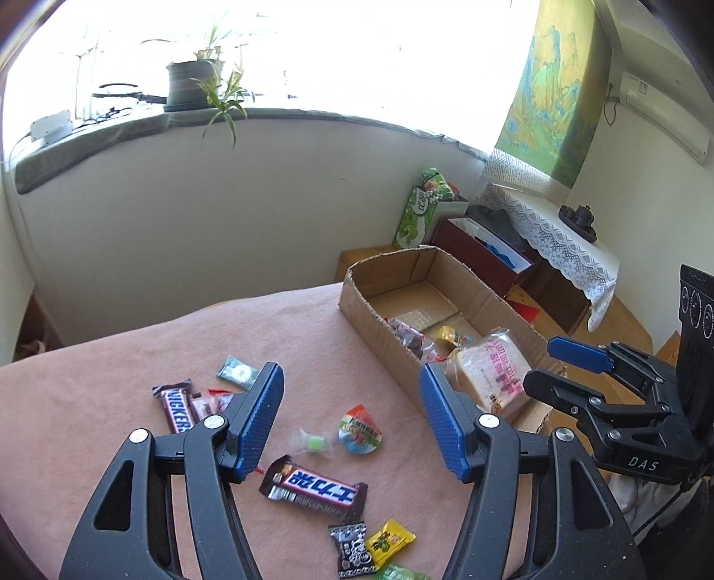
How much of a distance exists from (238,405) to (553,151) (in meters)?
1.79

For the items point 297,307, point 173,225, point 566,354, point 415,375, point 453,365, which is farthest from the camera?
point 173,225

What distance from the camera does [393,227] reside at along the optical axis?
94.9 cm

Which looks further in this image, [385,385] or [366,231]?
[366,231]

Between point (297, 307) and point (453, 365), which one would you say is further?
point (297, 307)

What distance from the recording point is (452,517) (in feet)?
0.57

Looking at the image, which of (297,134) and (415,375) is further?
(297,134)

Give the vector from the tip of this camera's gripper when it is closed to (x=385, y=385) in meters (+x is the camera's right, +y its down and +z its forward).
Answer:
(0.035, 0.057, 0.145)

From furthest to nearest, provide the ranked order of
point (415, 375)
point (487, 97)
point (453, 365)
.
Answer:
1. point (487, 97)
2. point (453, 365)
3. point (415, 375)

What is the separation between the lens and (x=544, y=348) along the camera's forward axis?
27.8 cm

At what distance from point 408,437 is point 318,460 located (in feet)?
0.29

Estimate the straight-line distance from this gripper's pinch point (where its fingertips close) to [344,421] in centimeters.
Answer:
11.7

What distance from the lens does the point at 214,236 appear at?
2.012 feet

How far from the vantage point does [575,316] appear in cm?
101.6

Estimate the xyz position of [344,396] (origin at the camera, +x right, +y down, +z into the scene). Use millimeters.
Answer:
(-7, 98, 256)

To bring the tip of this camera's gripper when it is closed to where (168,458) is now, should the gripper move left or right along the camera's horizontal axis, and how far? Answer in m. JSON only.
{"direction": "left", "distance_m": 0.054}

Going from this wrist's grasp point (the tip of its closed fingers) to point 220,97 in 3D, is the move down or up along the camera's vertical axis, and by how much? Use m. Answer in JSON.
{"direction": "up", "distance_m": 0.359}

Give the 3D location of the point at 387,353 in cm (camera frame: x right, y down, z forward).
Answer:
(3.6, 5.7, 27.3)

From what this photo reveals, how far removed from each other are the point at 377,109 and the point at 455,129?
72.8 centimetres

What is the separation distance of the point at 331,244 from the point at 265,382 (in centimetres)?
78.1

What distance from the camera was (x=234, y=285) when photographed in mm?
748

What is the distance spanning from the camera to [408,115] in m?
1.39

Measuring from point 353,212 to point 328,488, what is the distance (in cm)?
75.4

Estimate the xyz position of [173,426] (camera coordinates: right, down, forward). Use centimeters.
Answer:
(-14.8, 10.8, 17.4)

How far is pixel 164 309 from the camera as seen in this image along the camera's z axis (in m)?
0.65

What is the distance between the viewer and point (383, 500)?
18.4 cm

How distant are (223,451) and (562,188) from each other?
225.2 cm
